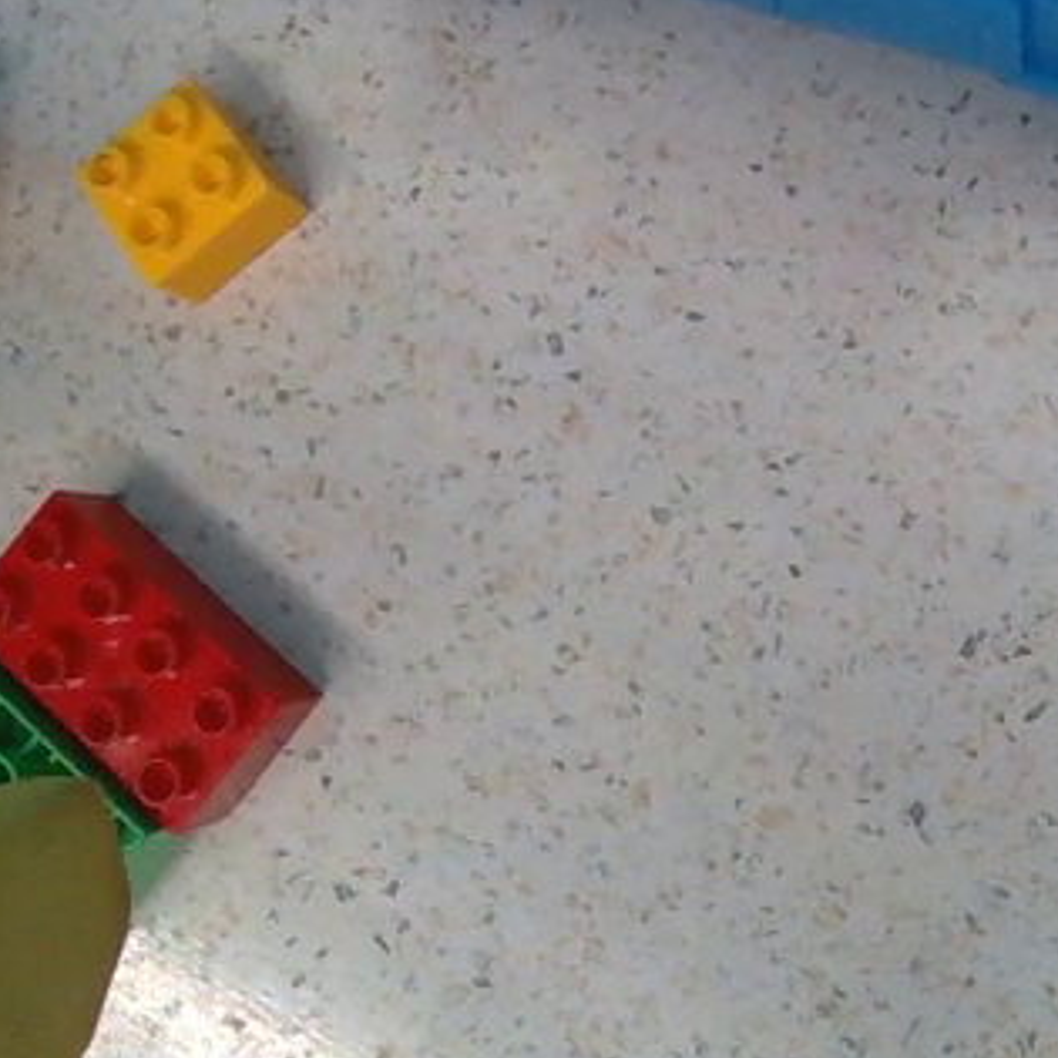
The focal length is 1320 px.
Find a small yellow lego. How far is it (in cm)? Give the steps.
Pixel: (186, 193)
Opposite edges: (130, 129), (243, 263)
Apparent span = √((243 − 130)² + (263 − 129)²) = 175 px
Physical span ≈ 3.5 cm
Depth = focal length × physical span ÷ apparent span = 1320 × 3.5 ÷ 175 = 26.4 cm
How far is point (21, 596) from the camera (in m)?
0.251
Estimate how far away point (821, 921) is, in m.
0.237
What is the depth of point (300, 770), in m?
0.257
